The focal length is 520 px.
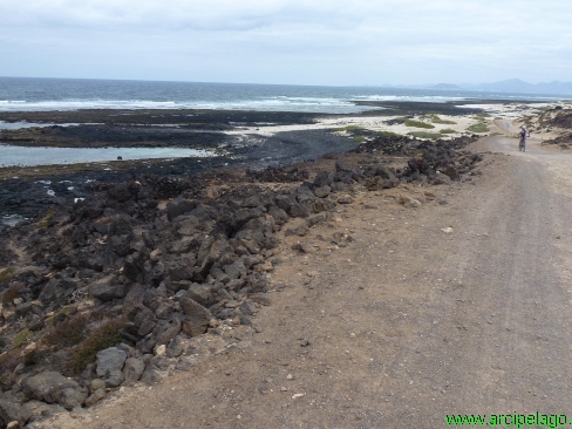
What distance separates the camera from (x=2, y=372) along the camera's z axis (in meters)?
7.40

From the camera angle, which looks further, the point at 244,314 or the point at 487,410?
the point at 244,314

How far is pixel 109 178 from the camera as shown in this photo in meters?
28.1

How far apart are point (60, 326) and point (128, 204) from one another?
1134 centimetres

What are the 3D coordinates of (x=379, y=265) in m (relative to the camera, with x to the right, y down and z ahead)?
(1.55, 0.85, 8.56)

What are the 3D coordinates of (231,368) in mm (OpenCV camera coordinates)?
(-615, 1742, 5863)

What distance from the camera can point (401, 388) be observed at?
5.25 meters

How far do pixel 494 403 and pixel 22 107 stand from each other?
89195 millimetres

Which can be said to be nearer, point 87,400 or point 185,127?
point 87,400

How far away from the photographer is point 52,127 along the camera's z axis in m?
51.6

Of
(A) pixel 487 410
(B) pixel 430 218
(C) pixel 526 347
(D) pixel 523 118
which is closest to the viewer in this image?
(A) pixel 487 410

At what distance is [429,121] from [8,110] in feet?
187

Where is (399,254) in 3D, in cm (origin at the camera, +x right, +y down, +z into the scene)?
(199, 71, 902)

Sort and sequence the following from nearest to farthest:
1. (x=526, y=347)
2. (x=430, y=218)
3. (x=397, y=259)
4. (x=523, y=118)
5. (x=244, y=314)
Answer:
(x=526, y=347) < (x=244, y=314) < (x=397, y=259) < (x=430, y=218) < (x=523, y=118)

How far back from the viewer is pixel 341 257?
8992mm

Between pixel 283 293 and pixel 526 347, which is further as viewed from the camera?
pixel 283 293

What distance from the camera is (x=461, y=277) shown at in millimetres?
7967

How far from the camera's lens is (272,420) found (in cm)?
494

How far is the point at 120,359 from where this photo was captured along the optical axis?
20.4ft

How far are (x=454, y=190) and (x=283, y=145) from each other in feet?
94.4

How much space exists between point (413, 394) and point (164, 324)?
3.38 metres

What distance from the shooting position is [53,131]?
4870cm

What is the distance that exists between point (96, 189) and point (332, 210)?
17163mm
